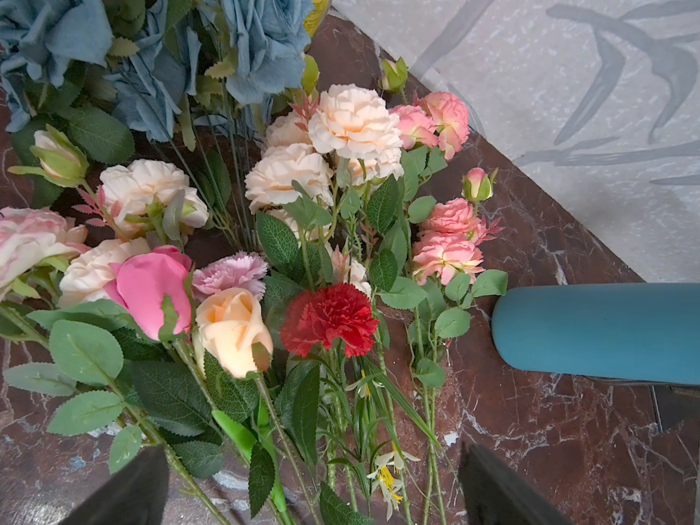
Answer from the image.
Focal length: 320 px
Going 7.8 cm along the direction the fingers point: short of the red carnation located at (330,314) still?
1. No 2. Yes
2
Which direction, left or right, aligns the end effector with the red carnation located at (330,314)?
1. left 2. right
2
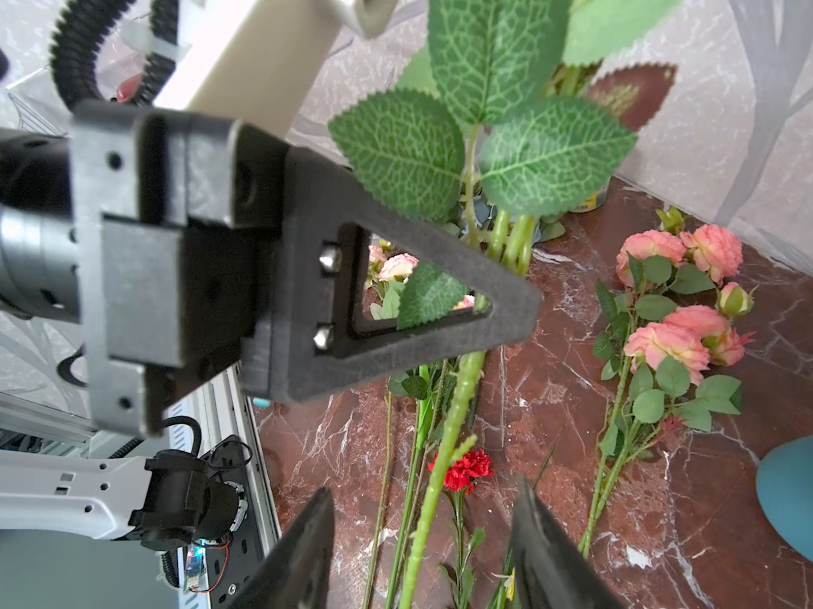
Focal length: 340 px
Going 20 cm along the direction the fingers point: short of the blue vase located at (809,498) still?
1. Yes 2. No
2
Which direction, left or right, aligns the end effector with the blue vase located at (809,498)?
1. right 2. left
1
